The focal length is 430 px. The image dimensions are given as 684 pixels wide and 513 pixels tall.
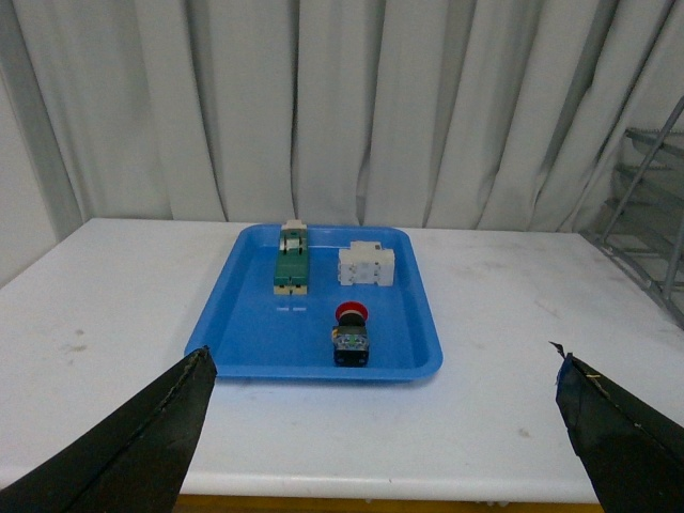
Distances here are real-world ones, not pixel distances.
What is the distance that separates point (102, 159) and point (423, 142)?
510 millimetres

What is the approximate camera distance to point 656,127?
63.5 cm

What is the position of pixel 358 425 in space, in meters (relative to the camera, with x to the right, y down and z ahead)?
(0.016, 0.151, 0.393)

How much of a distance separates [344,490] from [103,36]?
0.63 m

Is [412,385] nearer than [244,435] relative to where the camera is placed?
No

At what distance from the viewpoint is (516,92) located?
0.62 metres

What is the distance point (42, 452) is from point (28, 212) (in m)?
0.41

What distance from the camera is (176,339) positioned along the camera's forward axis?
0.49 m

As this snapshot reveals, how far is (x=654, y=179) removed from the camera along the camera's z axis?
64.4 cm

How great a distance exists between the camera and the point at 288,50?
582 millimetres

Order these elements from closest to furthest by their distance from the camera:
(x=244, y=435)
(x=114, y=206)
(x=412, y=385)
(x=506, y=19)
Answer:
(x=244, y=435), (x=412, y=385), (x=506, y=19), (x=114, y=206)

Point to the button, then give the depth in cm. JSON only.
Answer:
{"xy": [352, 335], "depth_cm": 45.4}

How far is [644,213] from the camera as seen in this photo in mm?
645

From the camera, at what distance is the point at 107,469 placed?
0.06 m

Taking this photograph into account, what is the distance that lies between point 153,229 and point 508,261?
0.59 m

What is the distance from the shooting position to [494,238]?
72.9cm

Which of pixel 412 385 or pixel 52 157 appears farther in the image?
pixel 52 157

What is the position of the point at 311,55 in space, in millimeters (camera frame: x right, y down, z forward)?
(-41, -285, 582)
